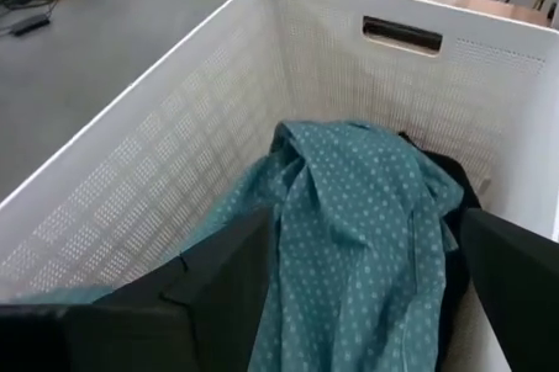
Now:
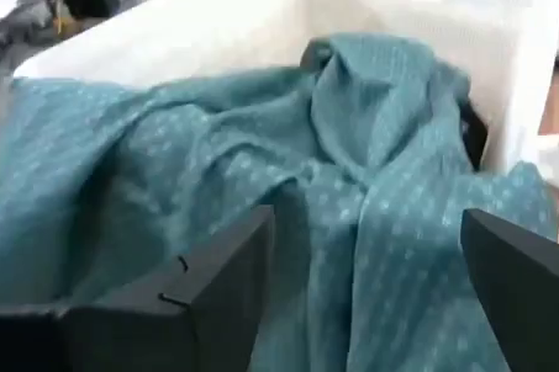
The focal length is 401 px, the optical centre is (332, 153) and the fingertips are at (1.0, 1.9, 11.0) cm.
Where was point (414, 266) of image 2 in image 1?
out of view
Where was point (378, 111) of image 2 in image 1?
[352, 269]
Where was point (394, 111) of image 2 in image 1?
[373, 274]
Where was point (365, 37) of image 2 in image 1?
[339, 144]
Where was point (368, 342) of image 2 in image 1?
out of view
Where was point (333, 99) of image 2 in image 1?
[305, 227]
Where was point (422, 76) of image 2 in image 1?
[405, 205]
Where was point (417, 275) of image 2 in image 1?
out of view
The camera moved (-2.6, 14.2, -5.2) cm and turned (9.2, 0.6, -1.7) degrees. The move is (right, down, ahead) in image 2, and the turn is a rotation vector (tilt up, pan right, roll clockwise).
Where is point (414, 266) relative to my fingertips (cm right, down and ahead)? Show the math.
Match in image 1: out of view, so can't triangulate
Depth by eye ~ 16.1 cm
Right of the camera = (x - centre x) * depth / focal length = (414 - 332) * 16.1 / 401 = 3.3 cm
Down from the camera = (y - centre y) * depth / focal length = (266 - 153) * 16.1 / 401 = 4.5 cm
From the fingertips = (right, down, depth) - fingertips = (3.3, 4.5, 16.1) - (1.0, 1.9, 11.0) = (2.3, 2.6, 5.1) cm
Between the fingers? no
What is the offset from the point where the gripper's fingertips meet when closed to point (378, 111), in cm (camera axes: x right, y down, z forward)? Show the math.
Match in image 1: (352, 269)
Lens distortion: small
With the camera's turn undone = (352, 269) rotated by (-9.2, -0.6, 1.7) degrees = (344, 343)
Disparity in y = 343 - 111 = 232 px
Pixels from centre = 343 - 153 = 190 px
Depth = (focal length * move down - pixels from centre * move ahead) / disparity = (401 * 14.2 - 190 * (-5.2)) / 232 = (5694.2 - (-988)) / 232 = 6682.2 / 232 = 28.8 cm
Right of the camera = (x - centre x) * depth / focal length = (378 - 332) * 28.8 / 401 = 3.3 cm
Down from the camera = (y - centre y) * depth / focal length = (111 - 153) * 28.8 / 401 = -3.0 cm
From the fingertips = (right, down, depth) - fingertips = (3.3, -3.0, 28.8) - (1.0, 1.9, 11.0) = (2.3, -4.9, 17.8) cm
Between the fingers? no
